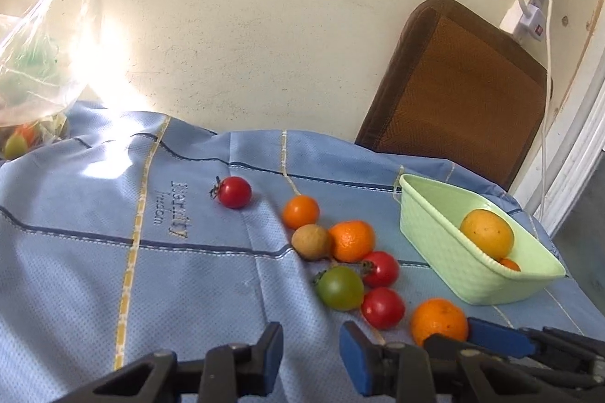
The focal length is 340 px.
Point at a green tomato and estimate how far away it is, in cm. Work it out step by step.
Location: (340, 288)
Opposite edges: (330, 268), (351, 309)
Span in the image = √((351 - 330)² + (309 - 268)²) = 46 px
Actual span ≈ 2.9 cm
Distance = focal length × actual span / span in the image = 340 × 2.9 / 46 = 21.4 cm
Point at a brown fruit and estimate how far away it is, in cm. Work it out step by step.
Location: (312, 240)
Opposite edges: (291, 242), (330, 242)
Span in the image = 330 - 291 = 39 px
Actual span ≈ 2.8 cm
Distance = focal length × actual span / span in the image = 340 × 2.8 / 39 = 24.4 cm
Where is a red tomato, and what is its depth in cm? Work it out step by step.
Location: (383, 308)
Opposite edges: (371, 290), (395, 325)
Span in the image = √((395 - 371)² + (325 - 290)²) = 42 px
Actual span ≈ 2.8 cm
Distance = focal length × actual span / span in the image = 340 × 2.8 / 42 = 22.7 cm
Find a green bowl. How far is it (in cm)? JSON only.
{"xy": [434, 211], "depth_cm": 28.9}
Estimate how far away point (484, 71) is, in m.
0.434
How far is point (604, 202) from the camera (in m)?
0.483
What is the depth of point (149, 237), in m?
0.212
